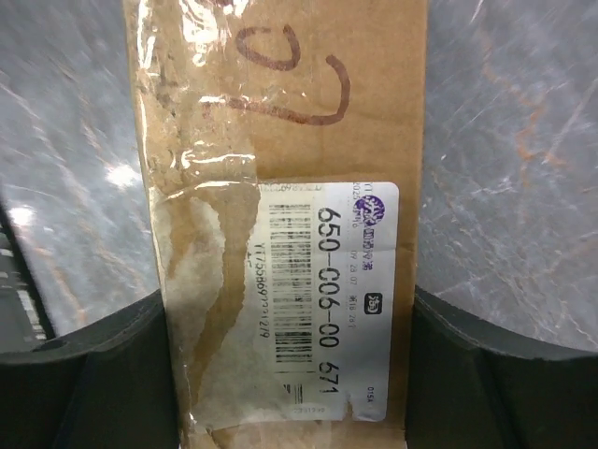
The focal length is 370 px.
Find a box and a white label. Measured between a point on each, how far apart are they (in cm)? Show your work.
Box: at (278, 109), depth ≈ 8.9 cm
White label: at (322, 247), depth ≈ 9.5 cm
Difference across the image ≈ 3.5 cm
Depth difference = 9.5 − 8.9 = 0.6 cm
Straight-line distance = √(difference across the image² + depth difference²) = √(3.5² + 0.6²) = 3.6 cm
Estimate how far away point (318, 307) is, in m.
0.098
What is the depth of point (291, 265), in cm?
9.5
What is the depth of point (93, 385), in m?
0.069
